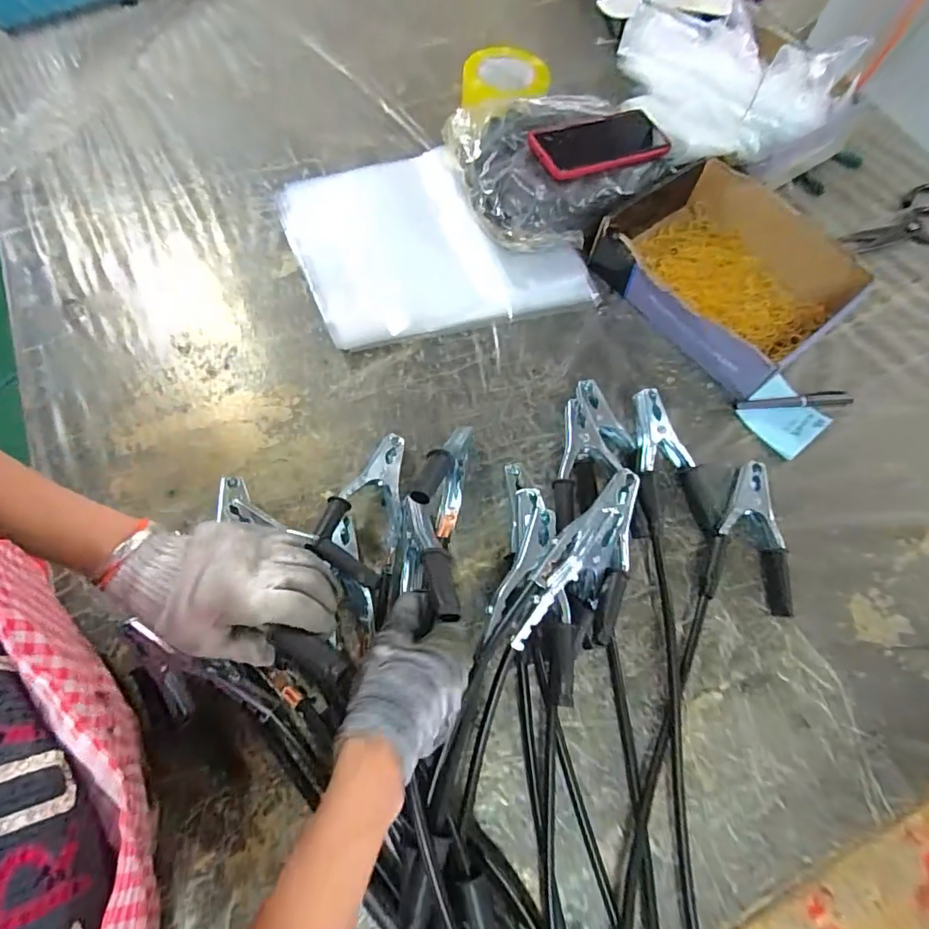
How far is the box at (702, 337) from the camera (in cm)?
60.0
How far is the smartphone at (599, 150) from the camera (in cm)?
61.1
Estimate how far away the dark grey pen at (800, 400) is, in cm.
55.9
